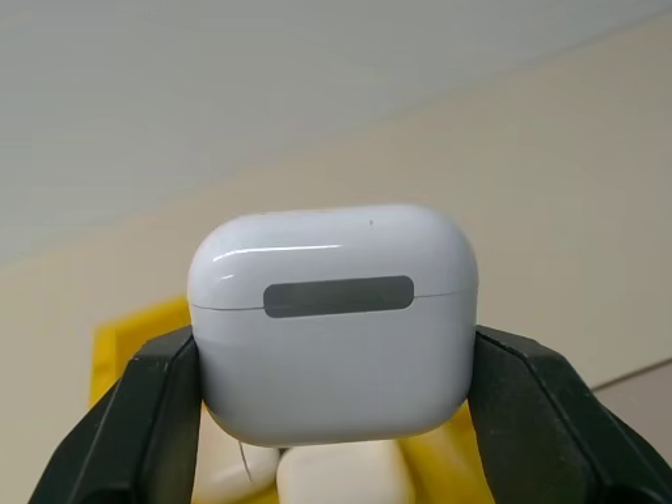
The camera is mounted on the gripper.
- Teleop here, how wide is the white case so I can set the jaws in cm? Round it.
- Somewhere near 5 centimetres.
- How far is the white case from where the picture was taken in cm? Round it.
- Looks like 8 centimetres.
